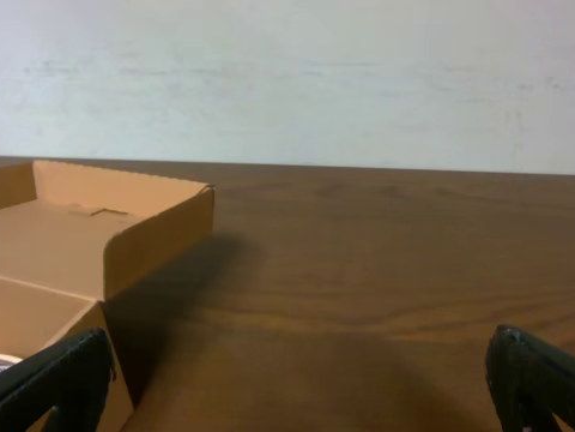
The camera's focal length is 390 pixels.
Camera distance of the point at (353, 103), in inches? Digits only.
22.3
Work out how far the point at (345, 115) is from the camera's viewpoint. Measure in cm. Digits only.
57.6
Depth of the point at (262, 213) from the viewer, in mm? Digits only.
491
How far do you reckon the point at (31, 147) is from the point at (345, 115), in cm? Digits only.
52.4
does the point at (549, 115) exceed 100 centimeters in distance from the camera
no
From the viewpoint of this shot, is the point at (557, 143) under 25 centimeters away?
no
